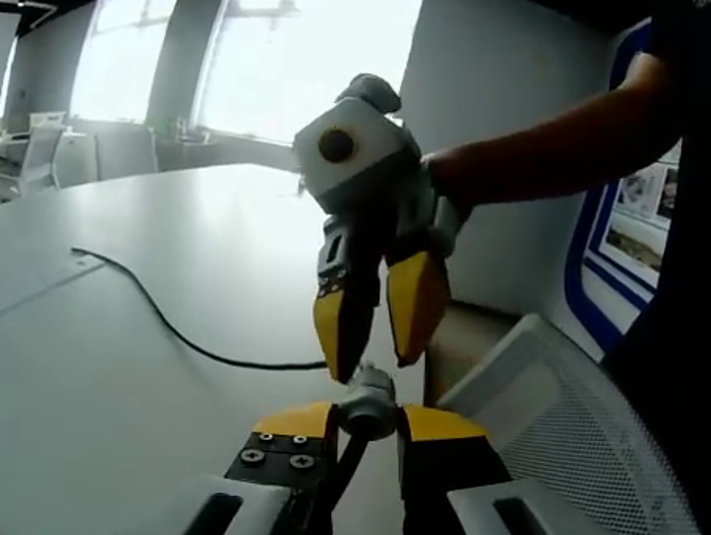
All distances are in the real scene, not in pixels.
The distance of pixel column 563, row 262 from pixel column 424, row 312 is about 240 cm.
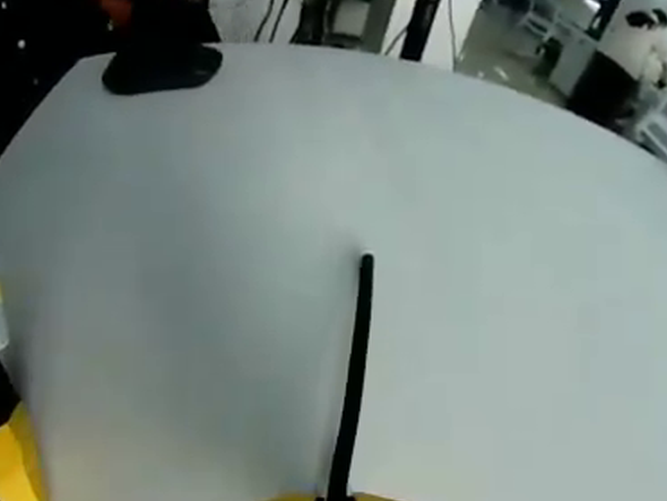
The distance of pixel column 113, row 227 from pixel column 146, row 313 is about 6 cm.
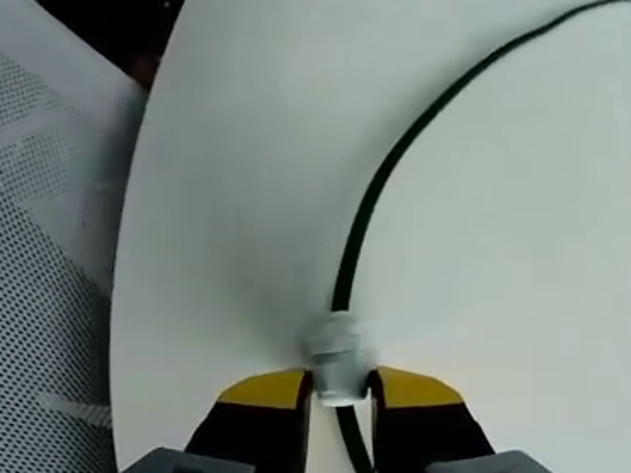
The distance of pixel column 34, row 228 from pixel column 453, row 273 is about 23 cm.
